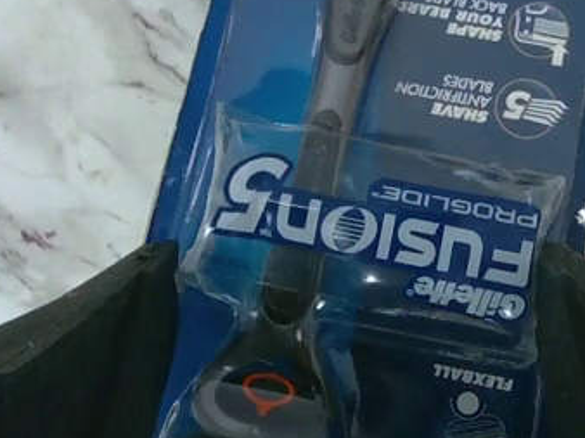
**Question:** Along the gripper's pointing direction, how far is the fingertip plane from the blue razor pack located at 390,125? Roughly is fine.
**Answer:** Approximately 4 centimeters.

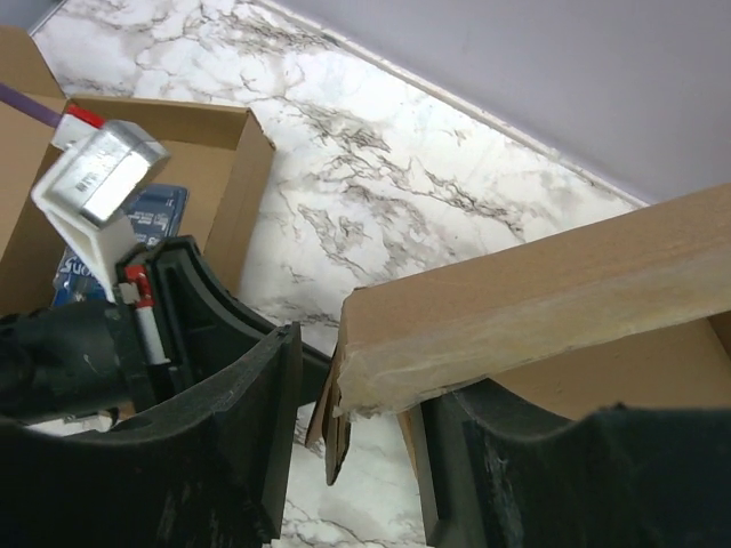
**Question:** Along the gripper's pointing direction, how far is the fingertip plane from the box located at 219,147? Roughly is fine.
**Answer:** Approximately 30 centimeters.

